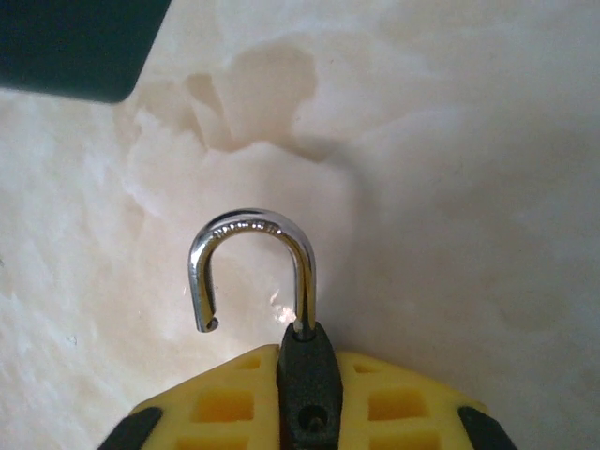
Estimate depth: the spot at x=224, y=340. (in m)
Around 0.113 m.
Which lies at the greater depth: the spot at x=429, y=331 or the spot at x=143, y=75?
The spot at x=143, y=75.
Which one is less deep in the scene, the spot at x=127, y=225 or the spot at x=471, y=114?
The spot at x=471, y=114.
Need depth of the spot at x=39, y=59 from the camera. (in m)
Around 0.090 m.
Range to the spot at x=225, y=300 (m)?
Around 0.110 m.
